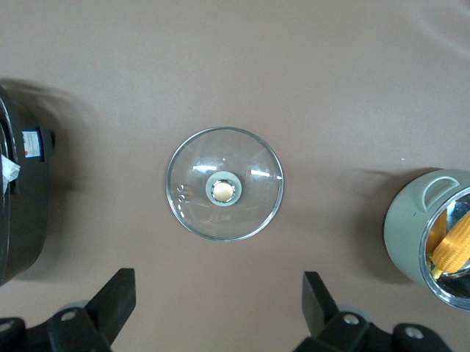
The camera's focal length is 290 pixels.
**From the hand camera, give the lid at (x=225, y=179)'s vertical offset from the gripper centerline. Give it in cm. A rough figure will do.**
3 cm up

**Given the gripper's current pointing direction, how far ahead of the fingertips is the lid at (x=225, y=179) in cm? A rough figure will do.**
38 cm

